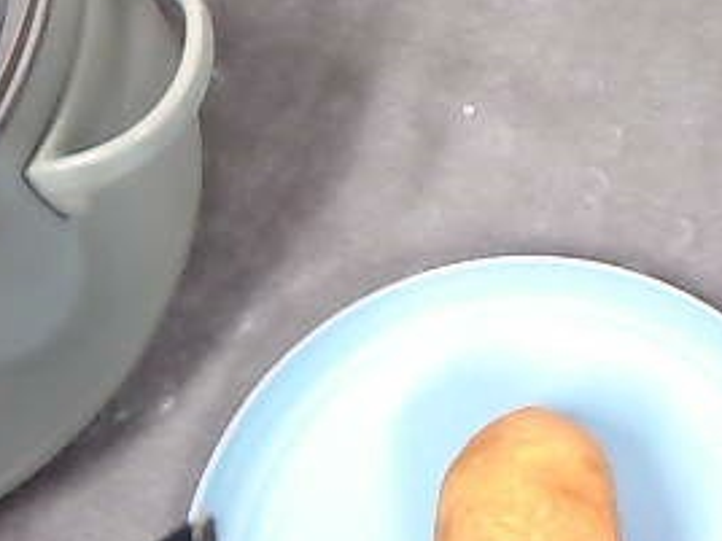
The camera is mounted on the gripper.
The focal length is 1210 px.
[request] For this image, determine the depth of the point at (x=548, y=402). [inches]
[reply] 14.9 in, roughly.
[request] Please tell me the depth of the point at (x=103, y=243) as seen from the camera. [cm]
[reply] Close to 34.9 cm.
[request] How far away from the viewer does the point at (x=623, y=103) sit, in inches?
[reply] Maybe 16.7 in.
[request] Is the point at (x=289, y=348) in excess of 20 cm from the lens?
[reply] Yes.
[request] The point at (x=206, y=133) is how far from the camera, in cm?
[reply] 44.9 cm from the camera.
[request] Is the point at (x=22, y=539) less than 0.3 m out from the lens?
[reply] No.
